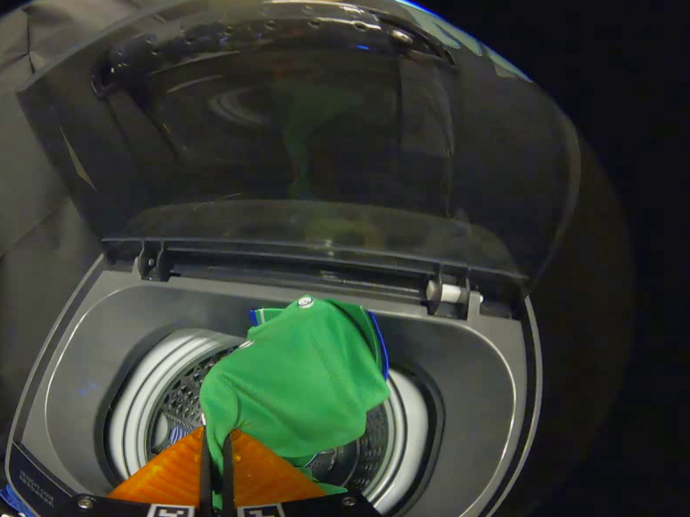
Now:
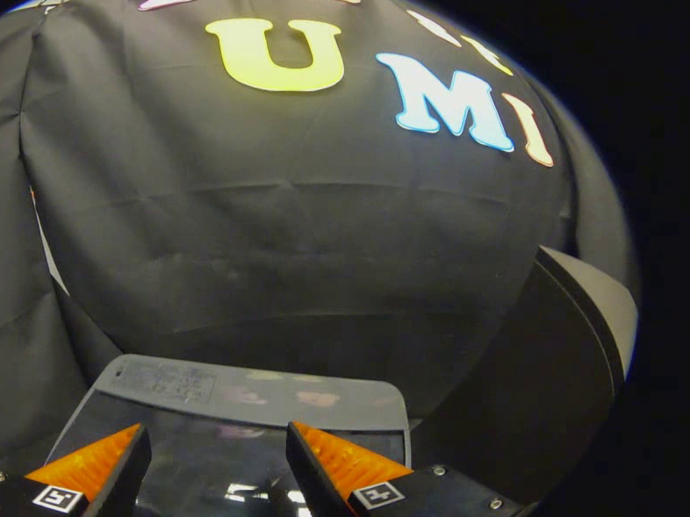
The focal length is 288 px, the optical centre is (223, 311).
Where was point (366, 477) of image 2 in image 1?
on the gripper
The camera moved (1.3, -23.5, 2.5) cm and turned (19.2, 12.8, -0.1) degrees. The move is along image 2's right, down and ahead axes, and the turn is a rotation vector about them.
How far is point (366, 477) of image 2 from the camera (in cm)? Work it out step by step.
Match in image 1: it moves with the camera, so can't triangulate
Depth ≈ 8.5 cm
